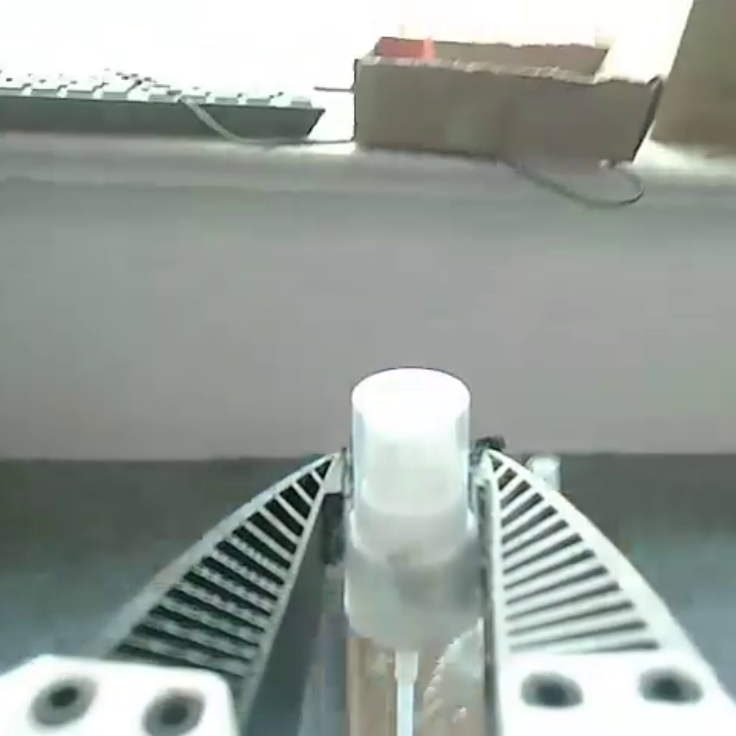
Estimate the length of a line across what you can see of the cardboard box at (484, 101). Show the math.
Actual size ≈ 18.2 cm
Edges: (355, 97), (655, 107)
Apparent size = √((655 - 355)² + (107 - 97)²) = 300 px
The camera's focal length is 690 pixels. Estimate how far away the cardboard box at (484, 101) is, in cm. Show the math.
Depth = focal length · actual size / apparent size = 690 · 18.2 / 300 = 41.9 cm
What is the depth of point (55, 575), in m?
0.480
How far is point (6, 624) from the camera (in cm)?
44.3
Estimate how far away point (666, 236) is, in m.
0.536
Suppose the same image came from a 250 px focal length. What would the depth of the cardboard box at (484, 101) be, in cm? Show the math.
Depth = focal length · actual size / apparent size = 250 · 18.2 / 300 = 15.2 cm
